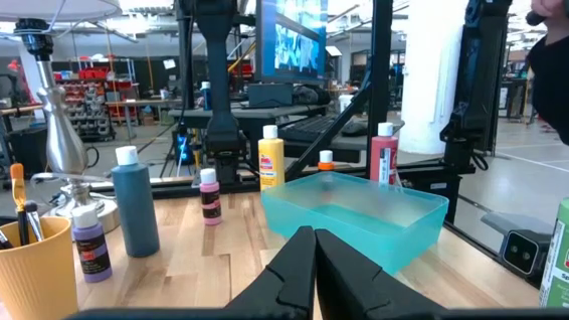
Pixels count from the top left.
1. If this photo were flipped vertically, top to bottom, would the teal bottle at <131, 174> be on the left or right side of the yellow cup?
right
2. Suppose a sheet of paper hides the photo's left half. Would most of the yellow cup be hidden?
yes
